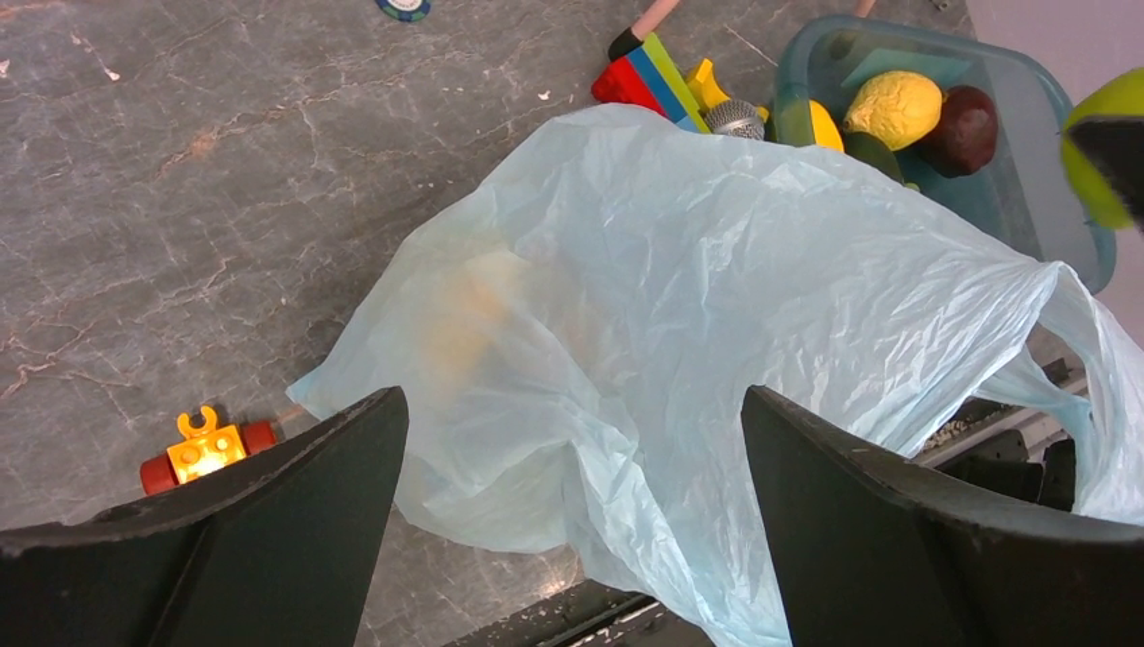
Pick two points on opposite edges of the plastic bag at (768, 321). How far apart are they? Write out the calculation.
Physical size ≈ 22.3 cm
Edge pixels: (659, 599), (835, 153)
Size in the image = sqrt((835 - 659)^2 + (599 - 153)^2) = 479 px
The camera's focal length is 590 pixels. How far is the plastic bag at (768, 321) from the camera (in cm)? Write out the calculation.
Depth = focal length * physical size / size in the image = 590 * 22.3 / 479 = 27.5 cm
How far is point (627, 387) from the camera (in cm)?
28.7
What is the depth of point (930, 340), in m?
0.228
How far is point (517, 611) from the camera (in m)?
0.381
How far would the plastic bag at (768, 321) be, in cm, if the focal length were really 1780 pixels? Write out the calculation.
Depth = focal length * physical size / size in the image = 1780 * 22.3 / 479 = 82.9 cm
